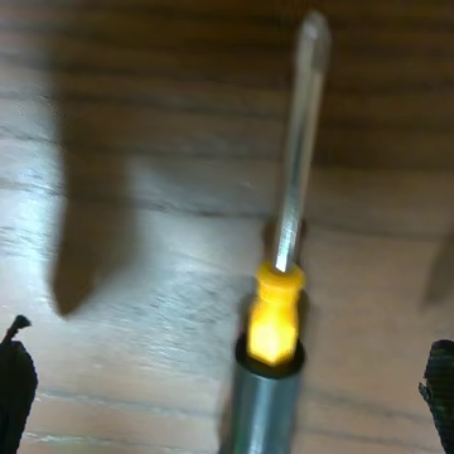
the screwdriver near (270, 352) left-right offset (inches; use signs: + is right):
0.4
